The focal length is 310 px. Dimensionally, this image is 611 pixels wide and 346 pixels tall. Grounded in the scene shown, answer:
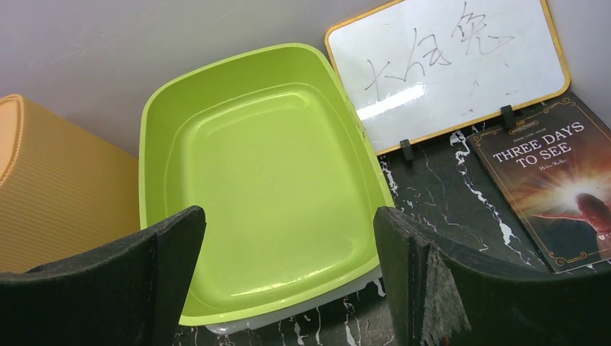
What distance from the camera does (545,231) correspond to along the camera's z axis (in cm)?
37.6

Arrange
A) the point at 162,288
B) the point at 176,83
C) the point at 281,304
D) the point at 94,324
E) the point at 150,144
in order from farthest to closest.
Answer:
the point at 176,83 > the point at 150,144 > the point at 281,304 > the point at 162,288 > the point at 94,324

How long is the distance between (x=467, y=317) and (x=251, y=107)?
0.488m

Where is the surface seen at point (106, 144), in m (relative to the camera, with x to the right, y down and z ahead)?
(-0.306, -0.049, 0.476)

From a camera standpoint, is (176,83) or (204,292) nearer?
(204,292)

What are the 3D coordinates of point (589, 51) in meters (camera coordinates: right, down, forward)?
(0.353, -0.155, 0.385)

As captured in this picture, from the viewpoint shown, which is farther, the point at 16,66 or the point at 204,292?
the point at 16,66

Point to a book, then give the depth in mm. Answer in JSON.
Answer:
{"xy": [558, 187], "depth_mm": 391}

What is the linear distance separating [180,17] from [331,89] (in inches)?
9.08

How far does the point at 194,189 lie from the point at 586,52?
1.814ft

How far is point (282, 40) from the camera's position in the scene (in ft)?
1.594

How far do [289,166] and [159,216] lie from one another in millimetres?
186

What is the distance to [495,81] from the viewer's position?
445mm

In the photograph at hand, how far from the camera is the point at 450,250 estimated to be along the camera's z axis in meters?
0.089

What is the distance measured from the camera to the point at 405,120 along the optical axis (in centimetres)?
47.4

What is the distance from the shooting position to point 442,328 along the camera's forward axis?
0.258 ft

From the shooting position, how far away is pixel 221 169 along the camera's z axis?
47.4cm

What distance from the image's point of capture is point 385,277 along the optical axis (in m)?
0.130
